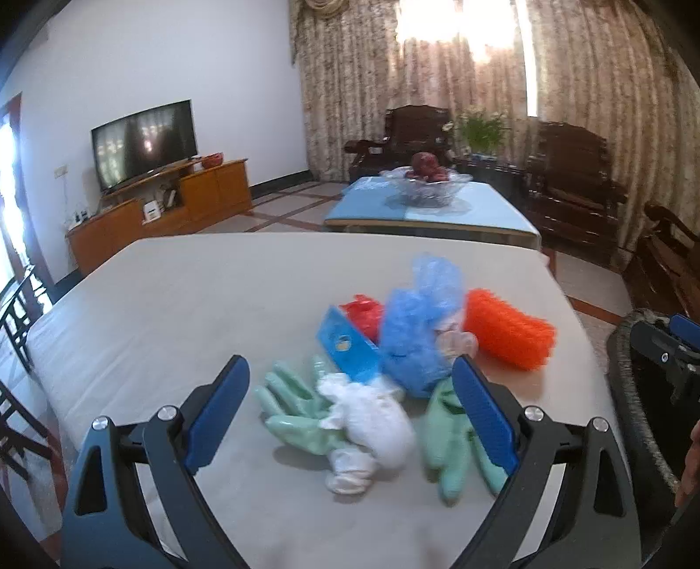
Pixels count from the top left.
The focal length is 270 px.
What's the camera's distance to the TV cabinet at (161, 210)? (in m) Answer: 2.245 m
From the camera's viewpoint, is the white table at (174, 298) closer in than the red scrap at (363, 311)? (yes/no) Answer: No
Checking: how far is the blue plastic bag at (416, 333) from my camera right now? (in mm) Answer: 219 mm
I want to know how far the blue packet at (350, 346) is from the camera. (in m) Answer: 0.281 m
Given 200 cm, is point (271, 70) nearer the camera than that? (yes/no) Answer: No
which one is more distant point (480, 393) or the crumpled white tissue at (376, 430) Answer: The crumpled white tissue at (376, 430)
